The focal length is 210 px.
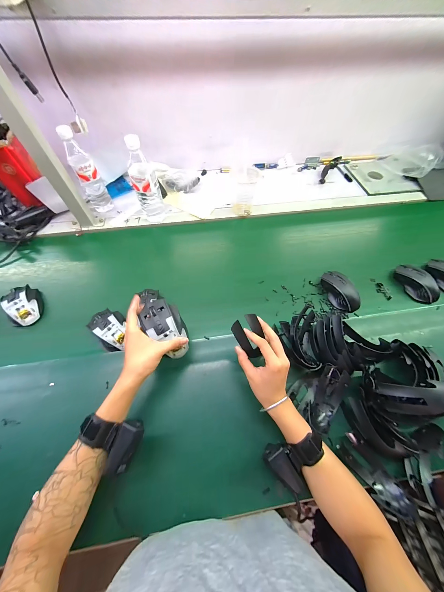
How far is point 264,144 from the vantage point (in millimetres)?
788

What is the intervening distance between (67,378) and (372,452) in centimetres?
60.9

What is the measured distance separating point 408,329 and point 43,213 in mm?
1074

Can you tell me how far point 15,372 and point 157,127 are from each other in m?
0.794

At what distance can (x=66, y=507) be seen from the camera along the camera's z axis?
0.276 metres

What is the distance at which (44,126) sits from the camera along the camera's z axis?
590 millimetres

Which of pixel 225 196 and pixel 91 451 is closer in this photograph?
pixel 91 451

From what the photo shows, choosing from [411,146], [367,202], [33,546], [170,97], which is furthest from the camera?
[411,146]

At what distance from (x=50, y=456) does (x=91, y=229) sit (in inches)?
22.85

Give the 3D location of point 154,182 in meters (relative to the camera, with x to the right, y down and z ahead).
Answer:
(-0.186, -0.312, 0.576)

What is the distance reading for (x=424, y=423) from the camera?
379mm

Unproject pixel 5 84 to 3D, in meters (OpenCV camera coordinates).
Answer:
(-0.403, -0.394, 0.388)

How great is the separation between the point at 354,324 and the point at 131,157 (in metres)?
0.687

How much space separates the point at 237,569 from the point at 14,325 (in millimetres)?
619

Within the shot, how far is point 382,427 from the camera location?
0.362m

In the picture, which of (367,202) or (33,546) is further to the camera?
(367,202)

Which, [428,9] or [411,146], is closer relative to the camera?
[428,9]

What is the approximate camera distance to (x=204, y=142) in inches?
29.57

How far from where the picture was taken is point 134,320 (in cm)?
37.5

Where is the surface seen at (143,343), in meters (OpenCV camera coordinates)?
(-0.135, 0.082, 0.358)

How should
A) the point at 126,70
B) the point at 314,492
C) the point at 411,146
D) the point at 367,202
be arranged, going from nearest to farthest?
the point at 314,492 → the point at 126,70 → the point at 367,202 → the point at 411,146

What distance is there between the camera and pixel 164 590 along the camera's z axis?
7.56 inches

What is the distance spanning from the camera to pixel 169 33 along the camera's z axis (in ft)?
1.752
